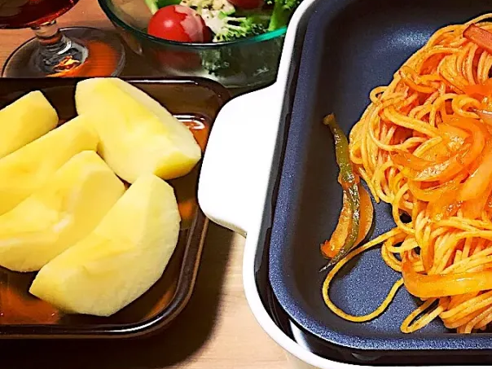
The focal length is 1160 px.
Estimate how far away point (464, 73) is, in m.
0.556
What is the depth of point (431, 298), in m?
0.514
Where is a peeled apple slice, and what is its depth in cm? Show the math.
Position in the image: (115, 253)
Endpoints: (58, 307), (175, 198)
Size in the image = sqrt((175 - 58)^2 + (307 - 198)^2) = 160 px
Real size: about 7.8 cm
Depth = focal length * real size / size in the image = 1160 * 7.8 / 160 = 56.5 cm
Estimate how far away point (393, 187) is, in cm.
54.2
